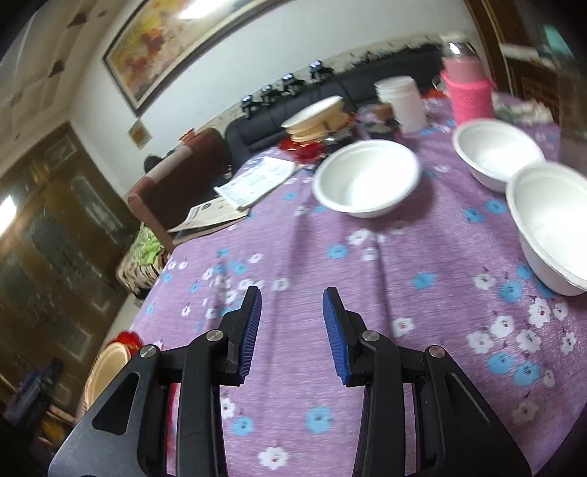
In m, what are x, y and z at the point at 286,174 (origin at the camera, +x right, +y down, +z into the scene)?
(-0.006, -0.139, 0.468)

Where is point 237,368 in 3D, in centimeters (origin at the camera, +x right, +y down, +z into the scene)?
(-1.8, 4.4, 6.7)

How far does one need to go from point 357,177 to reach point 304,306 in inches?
7.44

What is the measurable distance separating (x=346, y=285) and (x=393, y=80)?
16.44 inches

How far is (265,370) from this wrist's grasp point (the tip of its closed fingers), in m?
0.101

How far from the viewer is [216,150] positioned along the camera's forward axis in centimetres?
169.0

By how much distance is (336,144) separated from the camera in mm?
357

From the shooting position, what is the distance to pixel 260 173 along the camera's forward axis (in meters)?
0.540

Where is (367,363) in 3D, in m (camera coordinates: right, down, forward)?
(0.027, 0.044, 0.068)

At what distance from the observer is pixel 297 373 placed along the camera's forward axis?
0.549ft

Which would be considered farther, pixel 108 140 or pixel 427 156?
pixel 108 140

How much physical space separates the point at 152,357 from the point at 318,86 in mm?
1540

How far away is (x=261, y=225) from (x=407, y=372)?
329 mm

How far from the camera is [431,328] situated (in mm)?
139

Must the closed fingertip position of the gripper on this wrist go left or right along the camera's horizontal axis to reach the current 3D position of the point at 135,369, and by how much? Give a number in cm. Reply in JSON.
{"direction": "left", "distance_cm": 5.5}

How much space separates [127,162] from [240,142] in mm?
1875

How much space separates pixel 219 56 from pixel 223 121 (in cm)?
59.3

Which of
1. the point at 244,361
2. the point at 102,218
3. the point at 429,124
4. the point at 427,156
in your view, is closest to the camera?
the point at 244,361

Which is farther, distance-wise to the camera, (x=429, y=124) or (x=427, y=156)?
(x=429, y=124)

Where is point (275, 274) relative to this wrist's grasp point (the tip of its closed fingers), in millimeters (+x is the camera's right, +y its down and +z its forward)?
(-18, 5, 139)

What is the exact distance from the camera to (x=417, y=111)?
32.8 cm

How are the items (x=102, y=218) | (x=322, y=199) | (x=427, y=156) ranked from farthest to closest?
(x=102, y=218) → (x=427, y=156) → (x=322, y=199)

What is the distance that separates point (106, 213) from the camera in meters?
2.401

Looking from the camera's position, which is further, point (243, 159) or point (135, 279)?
point (135, 279)

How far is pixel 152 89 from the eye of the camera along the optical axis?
1500 millimetres

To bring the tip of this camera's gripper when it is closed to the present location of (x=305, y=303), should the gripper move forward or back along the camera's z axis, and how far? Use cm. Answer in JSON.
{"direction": "forward", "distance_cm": 9.0}

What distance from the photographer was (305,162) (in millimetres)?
466
